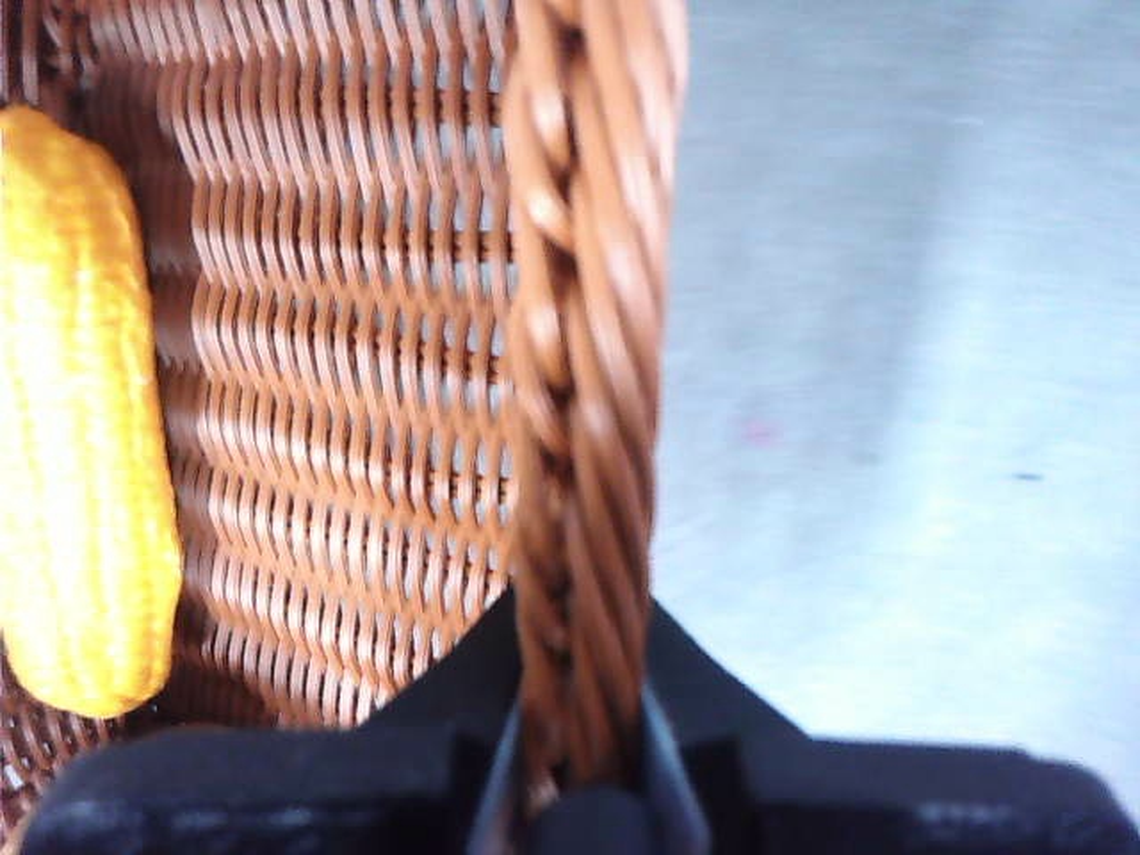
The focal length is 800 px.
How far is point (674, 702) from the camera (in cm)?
8.6
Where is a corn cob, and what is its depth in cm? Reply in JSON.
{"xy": [81, 408], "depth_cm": 19.0}
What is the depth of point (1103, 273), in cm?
26.0
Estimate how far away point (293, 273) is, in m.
0.185
